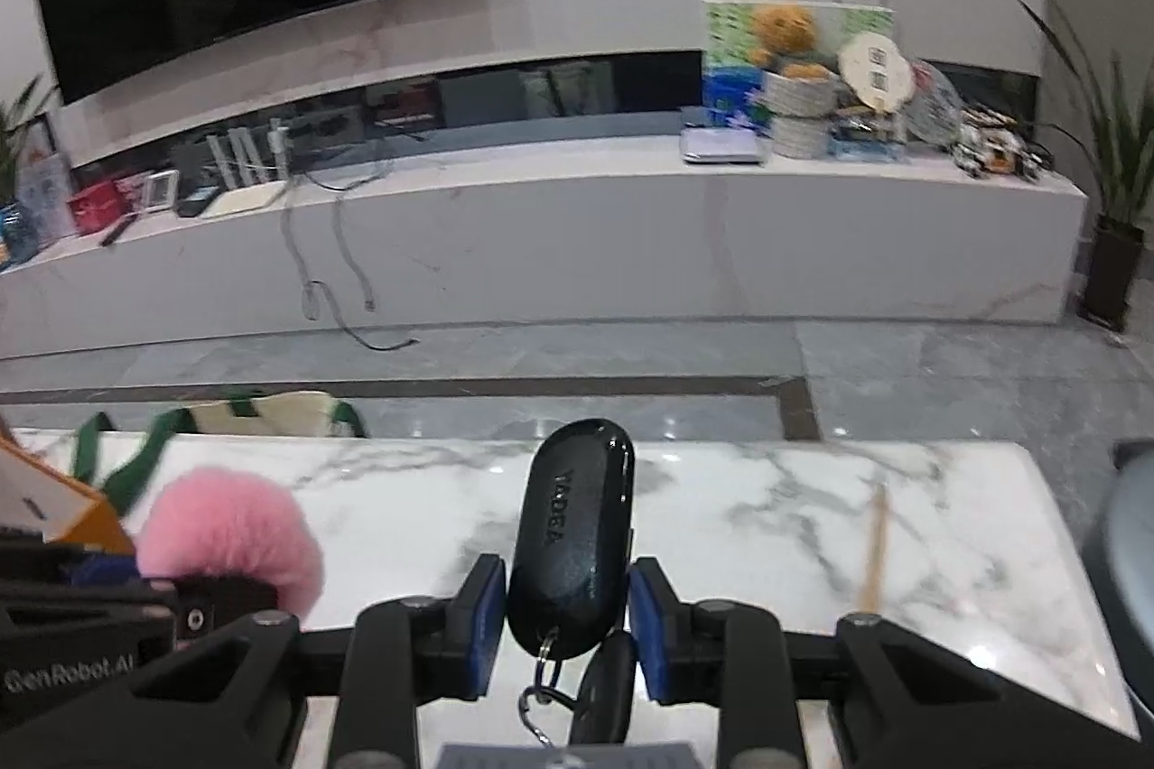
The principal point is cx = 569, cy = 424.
What is the position of the black key fob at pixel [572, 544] expressed in the camera frame? Axes: x right, y up, z forward. Answer in cm. (0.1, -2.7, 13.7)
